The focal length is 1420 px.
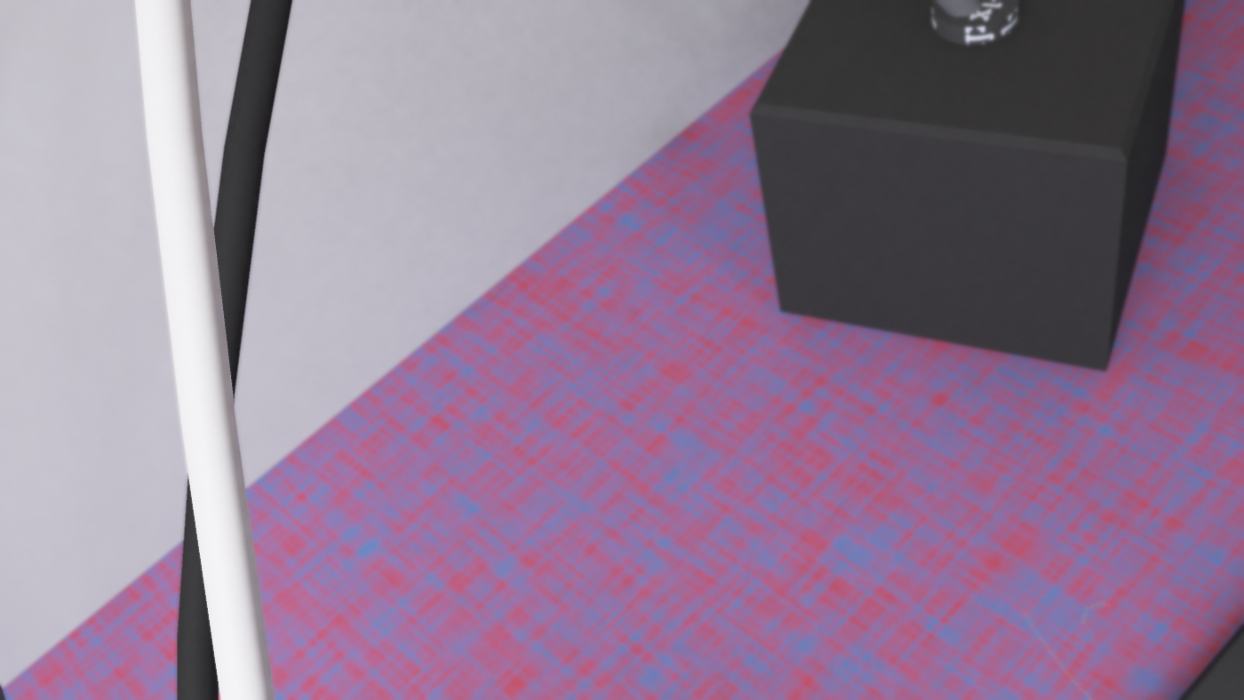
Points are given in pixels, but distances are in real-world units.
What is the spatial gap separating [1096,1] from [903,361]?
105 mm

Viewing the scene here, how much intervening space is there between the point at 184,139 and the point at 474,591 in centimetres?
23.7

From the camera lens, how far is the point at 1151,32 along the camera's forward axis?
342 millimetres

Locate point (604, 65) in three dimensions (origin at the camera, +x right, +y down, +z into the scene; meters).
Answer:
(-0.005, -0.086, 0.430)

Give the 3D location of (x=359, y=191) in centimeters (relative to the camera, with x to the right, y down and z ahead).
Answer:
(-7.1, -4.3, 38.4)

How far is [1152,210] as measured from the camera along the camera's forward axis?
0.41 meters

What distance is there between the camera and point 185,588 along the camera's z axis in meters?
0.18

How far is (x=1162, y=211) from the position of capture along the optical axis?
0.41m

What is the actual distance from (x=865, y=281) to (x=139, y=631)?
215mm

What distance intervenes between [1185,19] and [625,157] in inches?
7.36

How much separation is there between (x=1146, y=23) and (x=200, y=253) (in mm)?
271

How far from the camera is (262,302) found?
377mm

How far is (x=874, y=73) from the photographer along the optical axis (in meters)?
0.35

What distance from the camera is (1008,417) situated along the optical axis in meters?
0.37

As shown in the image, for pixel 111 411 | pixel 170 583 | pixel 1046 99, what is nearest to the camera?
pixel 1046 99

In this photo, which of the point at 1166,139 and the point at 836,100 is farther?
the point at 1166,139

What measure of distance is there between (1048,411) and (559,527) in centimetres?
13.1

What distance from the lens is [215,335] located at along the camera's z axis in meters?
0.14

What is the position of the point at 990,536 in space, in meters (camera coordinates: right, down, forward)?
(0.090, 0.046, 0.348)

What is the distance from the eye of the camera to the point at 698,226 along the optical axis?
17.30 inches

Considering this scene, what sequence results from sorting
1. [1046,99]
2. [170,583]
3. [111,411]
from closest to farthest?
1. [1046,99]
2. [111,411]
3. [170,583]

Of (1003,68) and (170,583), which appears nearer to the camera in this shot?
(1003,68)
